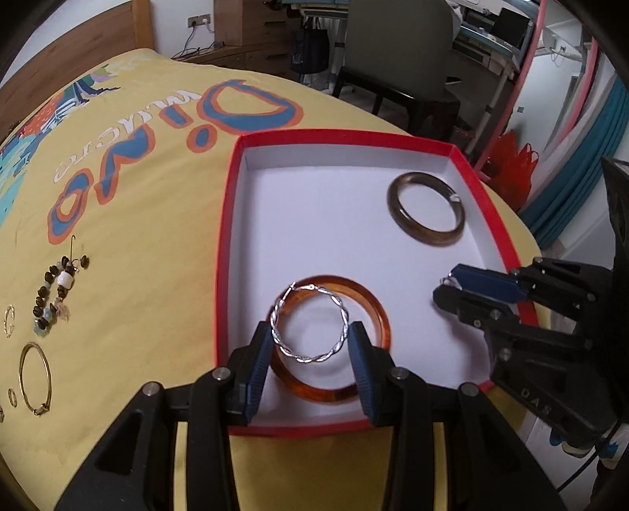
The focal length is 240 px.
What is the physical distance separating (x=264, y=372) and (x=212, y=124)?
0.263 meters

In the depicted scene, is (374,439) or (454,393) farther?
(374,439)

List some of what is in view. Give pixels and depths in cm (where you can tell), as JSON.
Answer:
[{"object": "bed", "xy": [130, 188], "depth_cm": 17.7}, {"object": "twisted silver hoop", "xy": [311, 324]}, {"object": "thin gold bangle", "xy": [35, 377]}, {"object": "amber bangle", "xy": [374, 315]}]

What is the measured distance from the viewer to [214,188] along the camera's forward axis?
0.182 meters

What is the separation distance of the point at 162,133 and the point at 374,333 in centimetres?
30.2

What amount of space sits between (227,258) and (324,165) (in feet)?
0.413

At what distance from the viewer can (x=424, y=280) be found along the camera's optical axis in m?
0.157

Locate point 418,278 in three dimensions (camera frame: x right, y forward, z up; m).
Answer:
(0.076, 0.158, -0.010)

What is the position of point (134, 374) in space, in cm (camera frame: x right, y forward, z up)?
(-11.1, 10.9, -6.9)

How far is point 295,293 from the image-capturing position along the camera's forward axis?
142 mm

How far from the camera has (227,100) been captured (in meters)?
0.269

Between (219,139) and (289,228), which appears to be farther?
(219,139)

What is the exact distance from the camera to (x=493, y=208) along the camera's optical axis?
0.493ft

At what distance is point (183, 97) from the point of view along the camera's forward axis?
0.285 metres

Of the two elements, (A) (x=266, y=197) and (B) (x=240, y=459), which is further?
(A) (x=266, y=197)

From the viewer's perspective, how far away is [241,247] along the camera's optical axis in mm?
157

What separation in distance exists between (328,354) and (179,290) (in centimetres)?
10.2

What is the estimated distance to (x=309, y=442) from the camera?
0.103 metres
